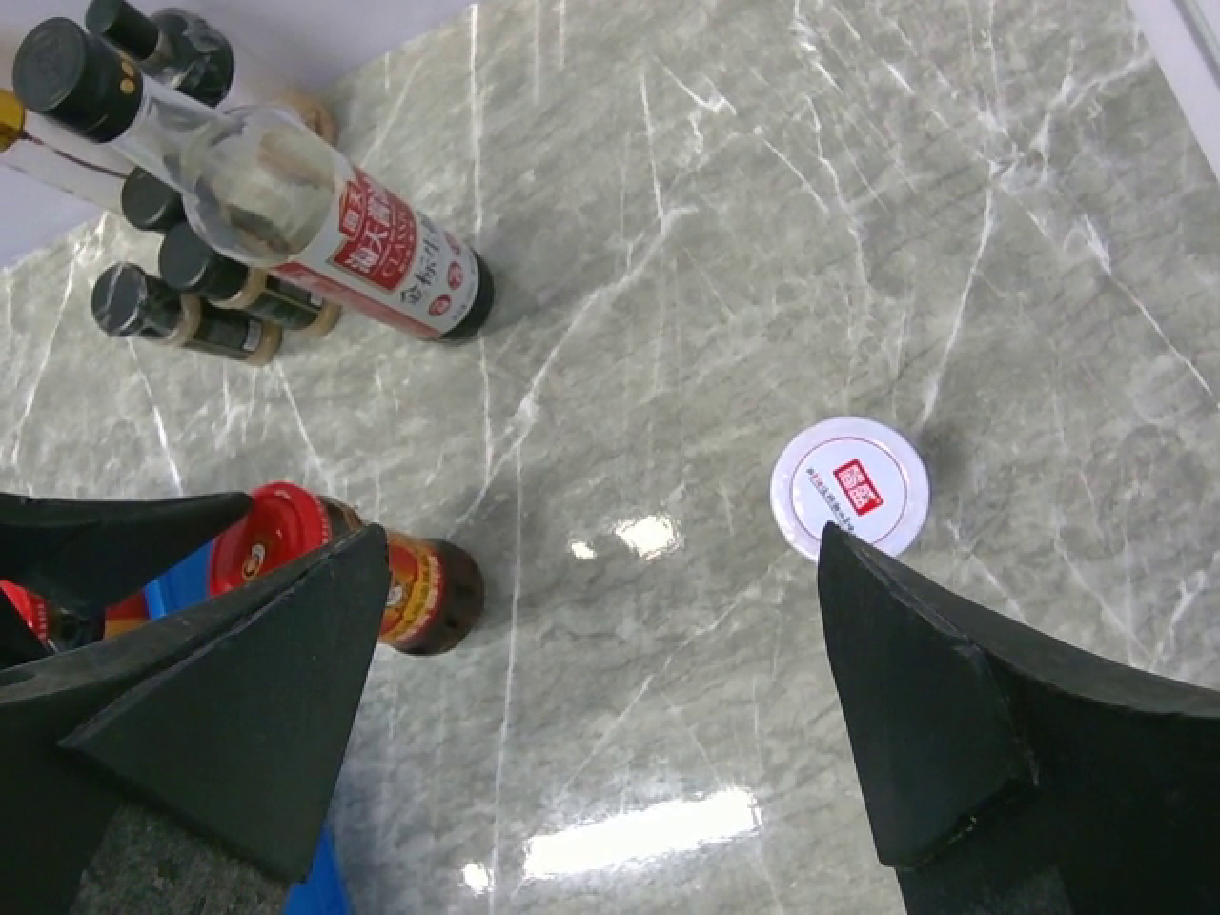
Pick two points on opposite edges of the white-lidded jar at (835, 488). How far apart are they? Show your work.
Real size ≈ 6.1 cm
Opposite edges: (770, 491), (928, 484)
Size in the image = √((928 − 770)² + (491 − 484)²) = 158 px
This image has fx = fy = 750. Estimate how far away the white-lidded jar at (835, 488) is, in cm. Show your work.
Depth = focal length × real size / size in the image = 750 × 6.1 / 158 = 29.0 cm
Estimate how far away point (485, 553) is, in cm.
44.5
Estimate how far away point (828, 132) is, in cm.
41.1
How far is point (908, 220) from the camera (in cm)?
39.4
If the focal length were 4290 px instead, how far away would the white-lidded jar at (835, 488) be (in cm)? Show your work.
Depth = focal length × real size / size in the image = 4290 × 6.1 / 158 = 165.6 cm
